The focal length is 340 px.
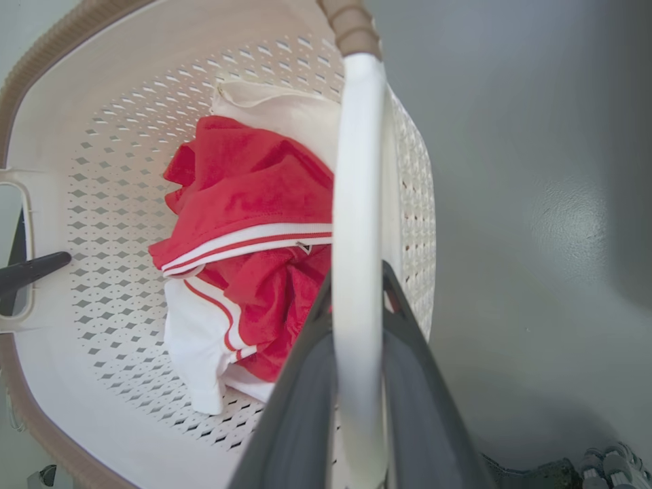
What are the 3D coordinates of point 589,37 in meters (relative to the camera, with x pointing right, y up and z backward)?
(0.185, 0.147, -0.216)

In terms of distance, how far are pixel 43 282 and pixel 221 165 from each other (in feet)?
0.515

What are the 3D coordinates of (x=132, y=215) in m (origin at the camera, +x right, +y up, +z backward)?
(-0.165, 0.025, -0.294)

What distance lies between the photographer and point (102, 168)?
273 mm

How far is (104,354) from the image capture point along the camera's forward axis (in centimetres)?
25.2

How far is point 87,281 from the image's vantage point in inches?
10.61

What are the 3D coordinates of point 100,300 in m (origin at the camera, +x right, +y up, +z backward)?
(-0.177, -0.044, -0.271)

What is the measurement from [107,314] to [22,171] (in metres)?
0.118

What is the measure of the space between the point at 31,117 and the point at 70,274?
11.4 cm

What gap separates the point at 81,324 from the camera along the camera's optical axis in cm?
25.4

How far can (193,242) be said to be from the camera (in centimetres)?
23.3

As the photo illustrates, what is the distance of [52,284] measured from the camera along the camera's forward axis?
0.824ft

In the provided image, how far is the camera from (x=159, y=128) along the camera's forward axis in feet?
0.884

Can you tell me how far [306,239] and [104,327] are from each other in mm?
179

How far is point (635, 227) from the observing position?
8.55 inches

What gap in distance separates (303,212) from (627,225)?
227mm

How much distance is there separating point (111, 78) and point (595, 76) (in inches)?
12.82

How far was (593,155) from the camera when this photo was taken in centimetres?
21.7
